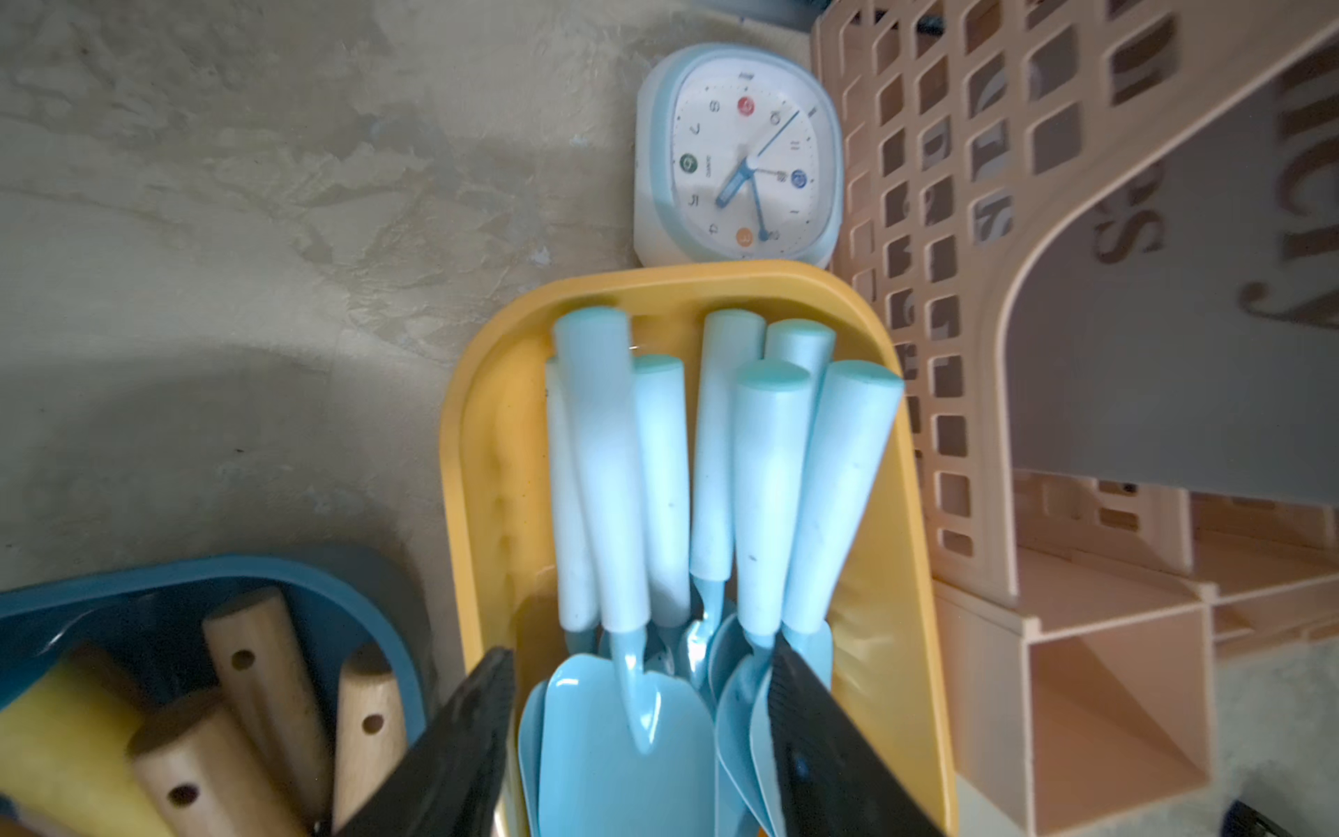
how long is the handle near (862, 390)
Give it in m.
About 0.095 meters
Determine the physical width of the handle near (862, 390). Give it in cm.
About 2.2 centimeters
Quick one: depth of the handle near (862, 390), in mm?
About 149 millimeters
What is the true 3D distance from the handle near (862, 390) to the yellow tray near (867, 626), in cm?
About 10.5 centimeters
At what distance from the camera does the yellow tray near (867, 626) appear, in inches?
About 7.7 inches
